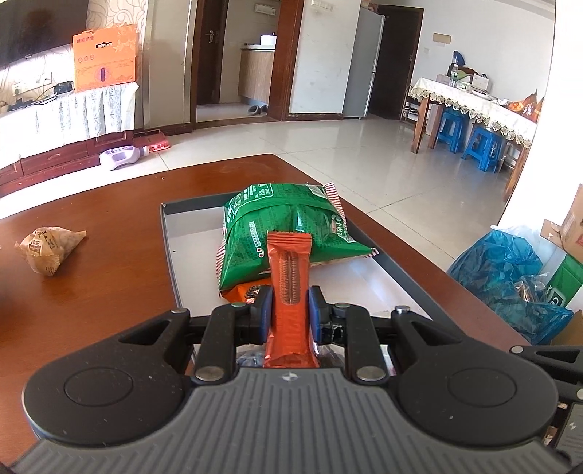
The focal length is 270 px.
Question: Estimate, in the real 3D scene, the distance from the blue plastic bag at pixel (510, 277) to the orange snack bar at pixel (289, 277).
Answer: Approximately 82.1 cm

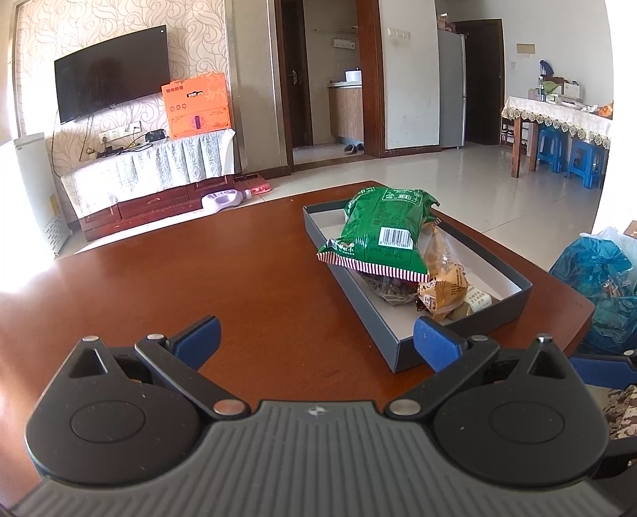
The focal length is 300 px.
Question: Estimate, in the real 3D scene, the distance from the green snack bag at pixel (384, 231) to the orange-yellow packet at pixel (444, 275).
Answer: Approximately 7.5 cm

